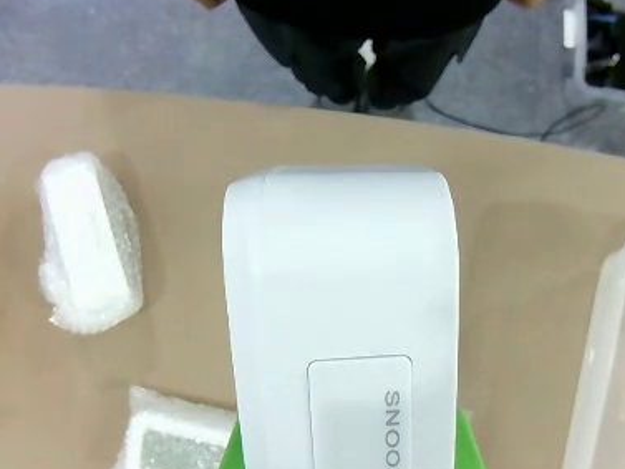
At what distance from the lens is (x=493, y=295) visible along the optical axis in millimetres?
534

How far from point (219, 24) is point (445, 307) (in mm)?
1522

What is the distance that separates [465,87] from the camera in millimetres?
1418

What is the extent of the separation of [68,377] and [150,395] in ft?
0.334

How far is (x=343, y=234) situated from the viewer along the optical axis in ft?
0.352

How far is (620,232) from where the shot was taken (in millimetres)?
526

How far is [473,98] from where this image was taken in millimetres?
1415

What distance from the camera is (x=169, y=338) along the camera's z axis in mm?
559

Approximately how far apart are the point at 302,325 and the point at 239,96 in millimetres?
1421

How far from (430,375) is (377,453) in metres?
0.019

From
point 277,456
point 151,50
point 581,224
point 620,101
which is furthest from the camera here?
point 151,50

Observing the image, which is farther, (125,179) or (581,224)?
(125,179)

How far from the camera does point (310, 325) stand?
0.109 m

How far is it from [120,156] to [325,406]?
0.514m

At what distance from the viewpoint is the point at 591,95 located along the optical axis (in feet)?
4.165

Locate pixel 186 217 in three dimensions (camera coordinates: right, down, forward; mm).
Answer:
(-119, -16, 565)

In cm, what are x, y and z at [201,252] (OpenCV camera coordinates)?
(-10.4, 1.6, 56.1)

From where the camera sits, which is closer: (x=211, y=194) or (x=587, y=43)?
(x=211, y=194)

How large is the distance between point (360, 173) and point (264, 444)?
0.056m

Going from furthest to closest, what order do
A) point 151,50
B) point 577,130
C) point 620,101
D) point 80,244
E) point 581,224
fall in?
point 151,50
point 577,130
point 620,101
point 581,224
point 80,244

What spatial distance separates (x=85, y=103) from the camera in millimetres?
582

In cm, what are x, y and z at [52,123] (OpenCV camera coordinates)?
(-27.0, -11.8, 58.4)
